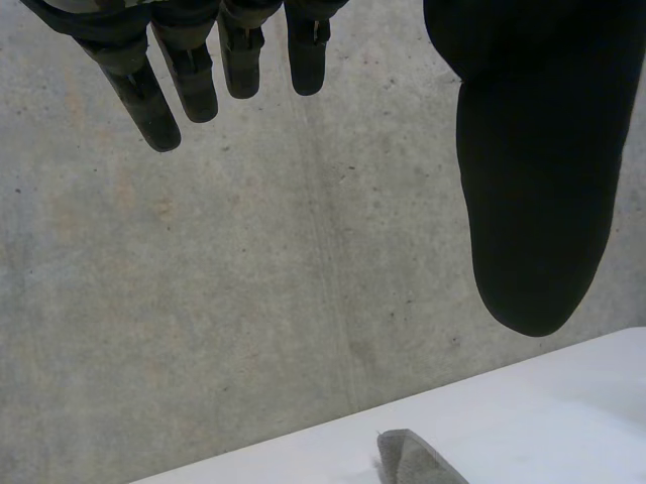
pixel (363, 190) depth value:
71.1 centimetres
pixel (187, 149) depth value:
64.1 centimetres
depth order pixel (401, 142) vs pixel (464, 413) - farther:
Pixel (401, 142)
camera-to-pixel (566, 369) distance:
69.8 centimetres
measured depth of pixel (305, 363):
67.5 centimetres
